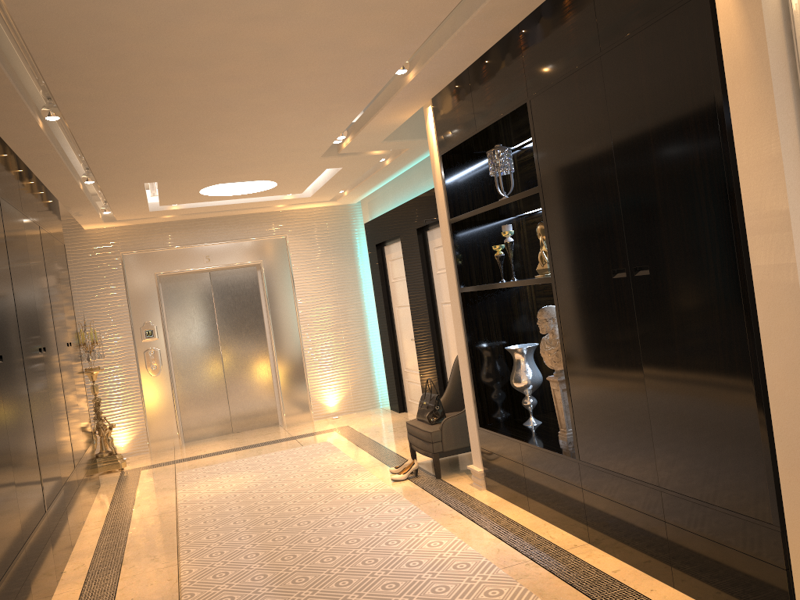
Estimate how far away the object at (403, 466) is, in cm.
552.8
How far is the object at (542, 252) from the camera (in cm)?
401.7
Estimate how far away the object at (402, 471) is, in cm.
533.6
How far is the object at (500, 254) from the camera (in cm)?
440.9
